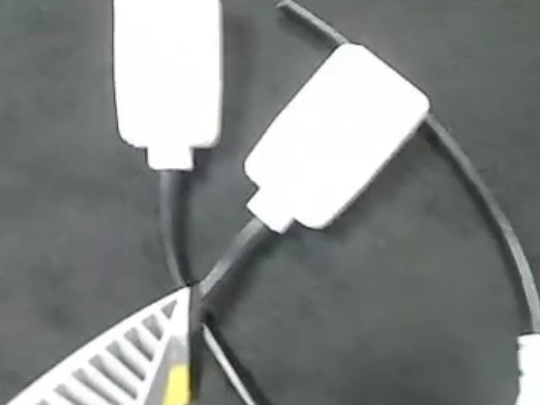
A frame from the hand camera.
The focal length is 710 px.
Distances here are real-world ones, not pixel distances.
### Can you estimate how far the spot at pixel [340, 150] is from the spot at pixel [293, 35]? Answer in a sentence.
Taking depth into account, the spot at pixel [293, 35] and the spot at pixel [340, 150] are 1.9 inches apart.

### Now find how far the spot at pixel [75, 348] is from the spot at pixel [279, 313]. Answer in a sentence.
Measured point to point, the spot at pixel [279, 313] and the spot at pixel [75, 348] are 2.5 inches apart.

### How far does the camera sit from the spot at pixel [293, 35]? Answer in a sentence.
In camera coordinates, the spot at pixel [293, 35] has a depth of 8.9 inches.

### Depth estimate for the spot at pixel [114, 106], please. Answer in a sentence.
The spot at pixel [114, 106] appears at a camera distance of 8.9 inches.

### In this picture, how far from the camera is the spot at pixel [17, 128]? Answer in a sentence.
The distance from the camera to the spot at pixel [17, 128] is 9.0 inches.

### Range to the spot at pixel [279, 313]? Answer in a sentence.
The camera depth at the spot at pixel [279, 313] is 8.3 inches.

### In this picture, how far from the camera is the spot at pixel [75, 348]? Answer in a sentence.
The z-distance from the camera to the spot at pixel [75, 348] is 8.3 inches.

